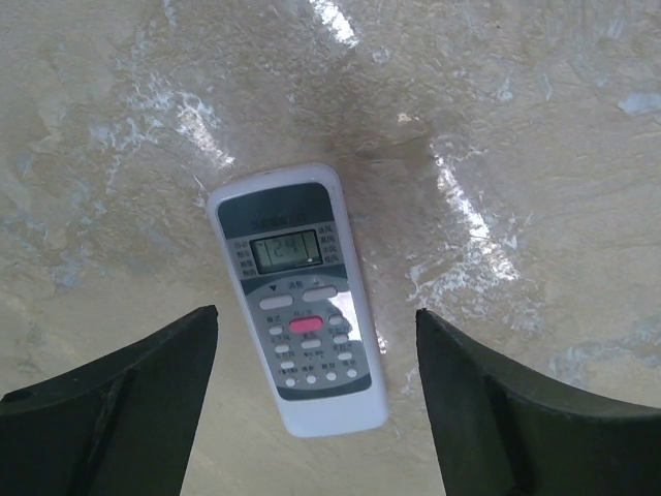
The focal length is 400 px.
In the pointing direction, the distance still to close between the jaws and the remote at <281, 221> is 3 centimetres.
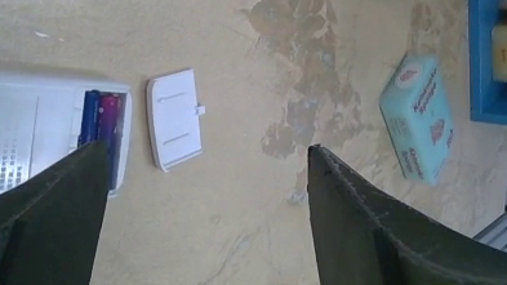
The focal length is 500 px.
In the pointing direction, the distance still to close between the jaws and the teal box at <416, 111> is 18 centimetres.
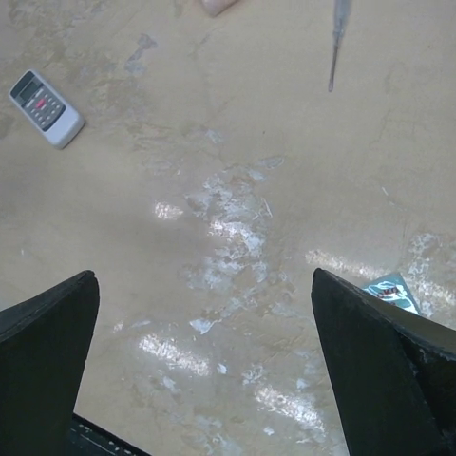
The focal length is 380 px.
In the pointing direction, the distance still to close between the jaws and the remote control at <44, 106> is 36 centimetres.
